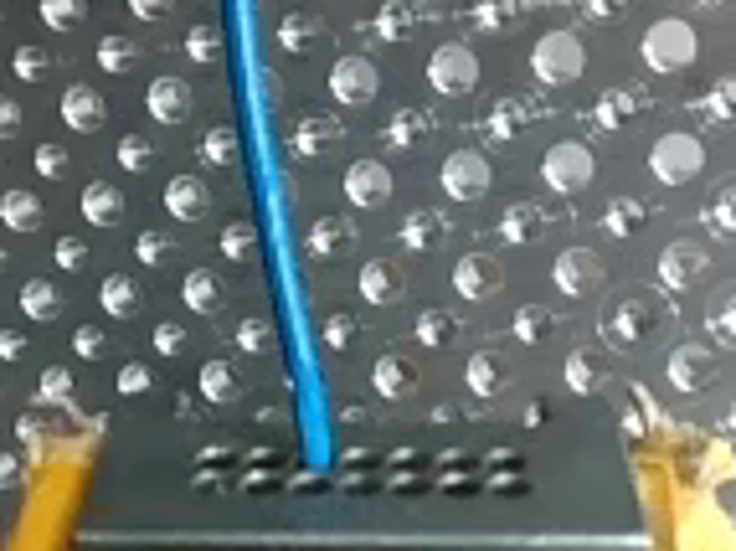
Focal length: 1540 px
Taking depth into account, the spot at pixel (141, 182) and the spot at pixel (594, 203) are 3.7 inches apart.
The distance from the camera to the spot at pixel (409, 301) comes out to 12.1 inches.
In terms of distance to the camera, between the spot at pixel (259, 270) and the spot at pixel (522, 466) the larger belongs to the spot at pixel (259, 270).
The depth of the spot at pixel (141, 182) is 12.6 inches.
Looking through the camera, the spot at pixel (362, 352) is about 12.4 inches away.
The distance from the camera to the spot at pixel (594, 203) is 11.4 inches.
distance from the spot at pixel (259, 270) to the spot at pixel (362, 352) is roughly 1.1 inches
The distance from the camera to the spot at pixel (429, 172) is 11.8 inches.
